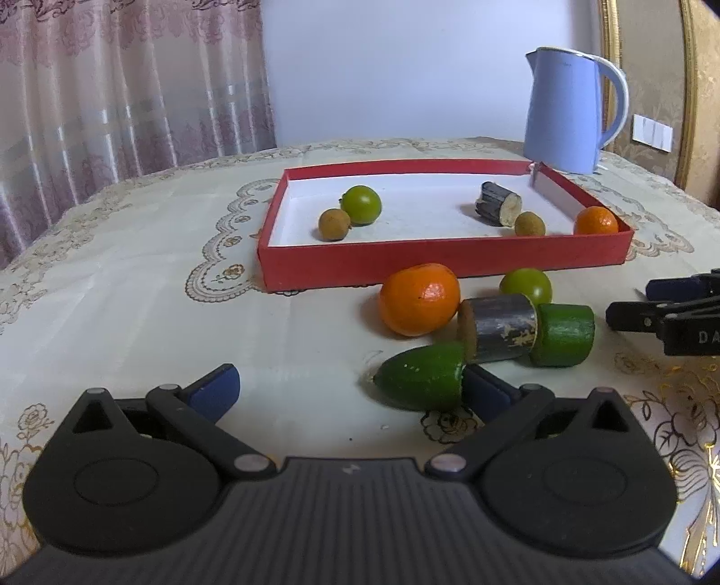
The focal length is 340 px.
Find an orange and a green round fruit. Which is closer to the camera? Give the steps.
Orange: at (418, 299), depth ≈ 16.5 cm
Green round fruit: at (361, 202), depth ≈ 28.2 cm
Comparison: 16.5 < 28.2
Closer: orange
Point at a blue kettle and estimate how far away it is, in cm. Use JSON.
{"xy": [566, 137], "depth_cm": 46.2}
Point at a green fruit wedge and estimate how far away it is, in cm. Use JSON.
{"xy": [421, 378], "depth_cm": 13.3}
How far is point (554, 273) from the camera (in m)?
0.230
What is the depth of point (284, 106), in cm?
119.4
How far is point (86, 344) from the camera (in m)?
0.185
